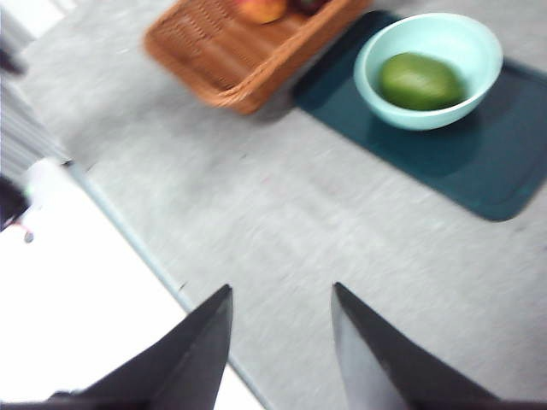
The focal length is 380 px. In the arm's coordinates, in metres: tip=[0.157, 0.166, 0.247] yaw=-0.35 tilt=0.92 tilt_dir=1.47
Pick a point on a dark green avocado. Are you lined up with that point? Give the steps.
Dark green avocado: pixel (419, 80)
Spot straight below the gripper: (365, 372)
Error right in the picture ≈ 0.079 m
Error up in the picture ≈ 0.238 m
Picture right, in the arm's axes = (cos(yaw), sin(yaw)) = (cos(-0.35), sin(-0.35)) = (0.939, -0.343)
Picture up, in the arm's axes = (-sin(yaw), cos(yaw)) = (0.343, 0.939)
Move = error right · picture right + error up · picture up = 0.079 · (0.939, -0.343) + 0.238 · (0.343, 0.939) = (0.156, 0.196) m
Target = tip + move = (0.157, 0.166) + (0.156, 0.196) = (0.313, 0.362) m
Length of the move = √(0.156² + 0.196²) = 0.251 m
Lined up (within 0.02 m)? 0.251 ≥ 0.02, so no
